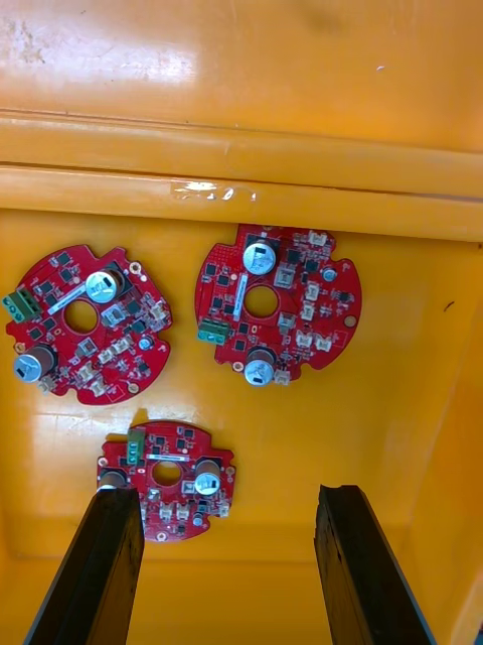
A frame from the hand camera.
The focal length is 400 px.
Tell me how much more distant pixel column 371, row 401 is than pixel column 228, row 60. In centimeters, please. Round it. Just the number.
=> 7
